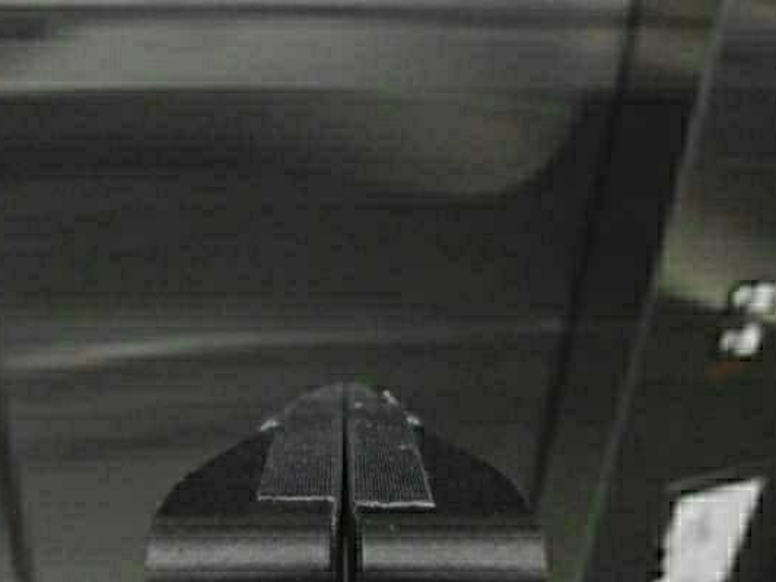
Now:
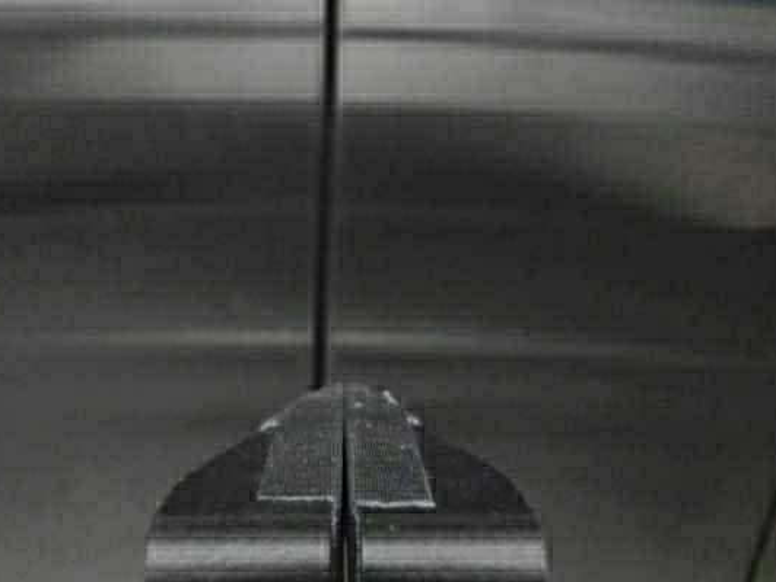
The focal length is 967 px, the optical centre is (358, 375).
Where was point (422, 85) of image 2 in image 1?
[41, 67]
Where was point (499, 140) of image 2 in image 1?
[154, 130]
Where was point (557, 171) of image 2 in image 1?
[234, 162]
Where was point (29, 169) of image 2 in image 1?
out of view
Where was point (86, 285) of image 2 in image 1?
out of view
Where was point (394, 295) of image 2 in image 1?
[54, 324]
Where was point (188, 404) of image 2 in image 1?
out of view
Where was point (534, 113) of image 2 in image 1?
[193, 94]
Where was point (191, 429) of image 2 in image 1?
out of view
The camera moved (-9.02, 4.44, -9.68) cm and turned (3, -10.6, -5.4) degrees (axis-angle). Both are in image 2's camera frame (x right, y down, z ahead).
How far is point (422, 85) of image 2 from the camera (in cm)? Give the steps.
Same point in image 1: (41, 67)
Lens distortion: small
Without the rotation = (41, 67) rotated by (-3, 10.6, 5.4) degrees = (259, 114)
Disparity in x = 259 − 422 = -163 px
Pixels from centre = 259 − 358 = -99 px
Depth = (focal length × move right − pixels from centre × move ahead) / disparity = (967 × (-9.02) − (-99) × (-9.68)) / (-163) = (-8722.34 − 958.32) / (-163) = -9680.66 / (-163) = 59.4 cm
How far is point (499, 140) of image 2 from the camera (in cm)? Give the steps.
Same point in image 1: (154, 130)
Lens distortion: small
Without the rotation = (154, 130) rotated by (-3, 10.6, 5.4) degrees = (358, 178)
Disparity in x = 358 − 499 = -141 px
Pixels from centre = 358 − 358 = 0 px
Depth = (focal length × move right − pixels from centre × move ahead) / disparity = (967 × (-9.02) − 0 × (-9.68)) / (-141) = (-8722.34 − 0) / (-141) = -8722.34 / (-141) = 61.9 cm
